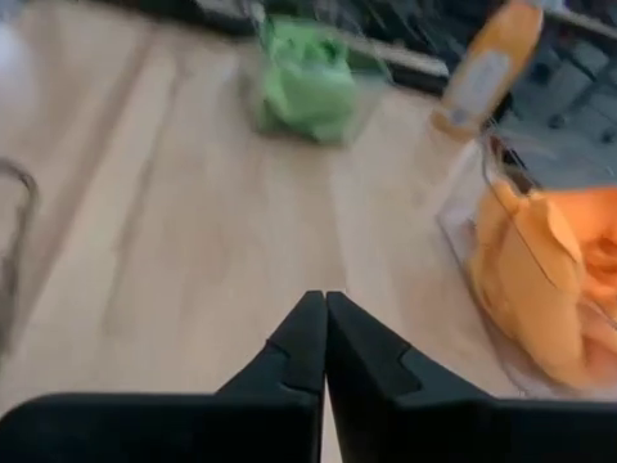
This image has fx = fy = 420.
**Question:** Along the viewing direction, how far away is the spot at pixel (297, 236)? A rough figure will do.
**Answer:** 15 in.

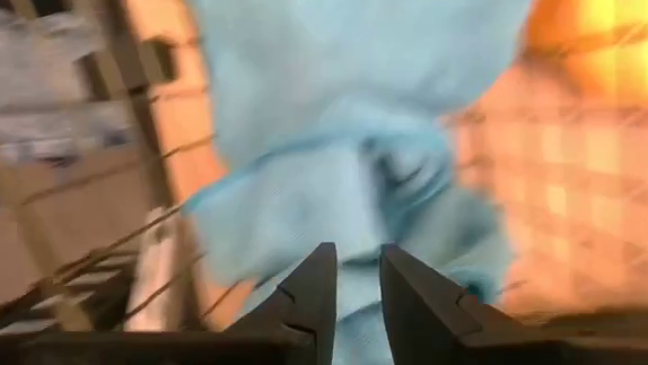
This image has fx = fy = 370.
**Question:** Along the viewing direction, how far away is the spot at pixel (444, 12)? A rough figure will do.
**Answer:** 8 in.

